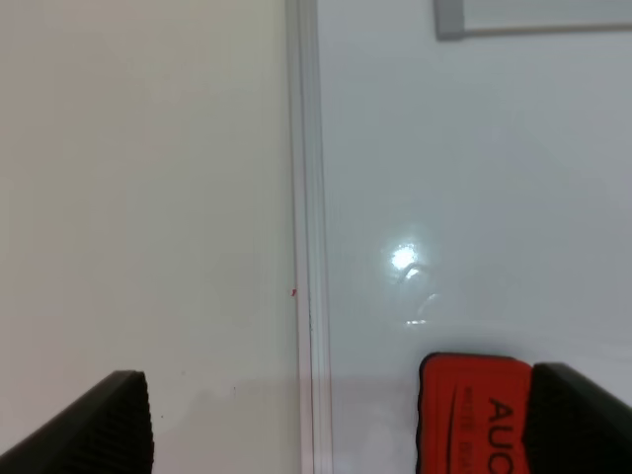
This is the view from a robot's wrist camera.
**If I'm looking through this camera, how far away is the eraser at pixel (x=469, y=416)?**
0.300 meters

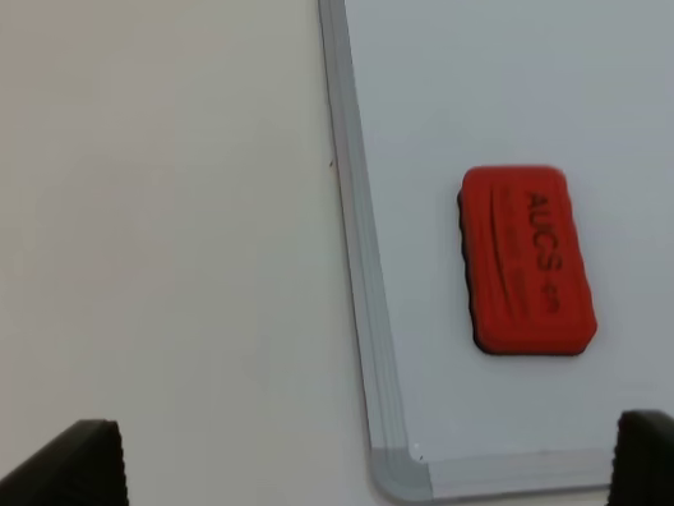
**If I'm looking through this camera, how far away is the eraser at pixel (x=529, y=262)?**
0.399 meters

